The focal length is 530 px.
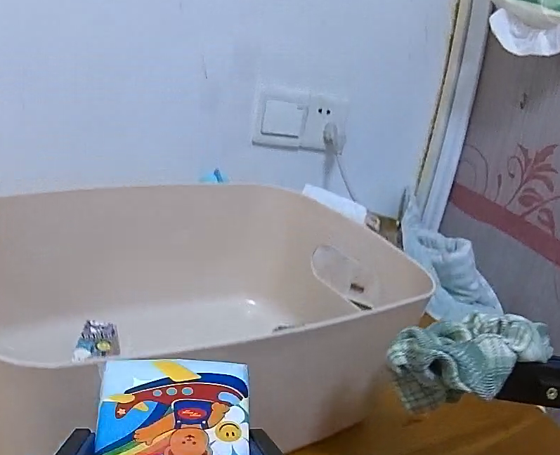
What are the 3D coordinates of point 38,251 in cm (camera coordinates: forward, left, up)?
(35.6, 17.6, -1.4)

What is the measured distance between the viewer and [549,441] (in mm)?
403

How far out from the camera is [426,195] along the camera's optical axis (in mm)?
1013

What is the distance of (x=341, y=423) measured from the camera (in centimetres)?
33.7

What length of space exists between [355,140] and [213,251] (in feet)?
1.651

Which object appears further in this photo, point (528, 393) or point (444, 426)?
point (444, 426)

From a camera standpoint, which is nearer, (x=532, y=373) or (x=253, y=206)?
(x=532, y=373)

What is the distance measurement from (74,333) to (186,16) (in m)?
0.449

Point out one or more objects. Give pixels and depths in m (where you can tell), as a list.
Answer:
- beige bin [172,251]: 0.431 m
- tissue pack [172,454]: 0.123 m
- green scrunchie [467,356]

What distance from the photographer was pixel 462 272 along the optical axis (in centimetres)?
76.9

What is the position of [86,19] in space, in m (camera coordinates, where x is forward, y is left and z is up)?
(0.573, 0.219, 0.262)

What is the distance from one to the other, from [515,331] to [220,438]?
0.539ft

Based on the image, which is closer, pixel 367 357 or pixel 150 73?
pixel 367 357

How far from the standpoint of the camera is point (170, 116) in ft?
2.255

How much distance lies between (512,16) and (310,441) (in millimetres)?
726

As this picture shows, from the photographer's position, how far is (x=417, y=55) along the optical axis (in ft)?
2.934

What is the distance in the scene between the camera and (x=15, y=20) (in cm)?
52.4

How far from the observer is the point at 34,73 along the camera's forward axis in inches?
22.10
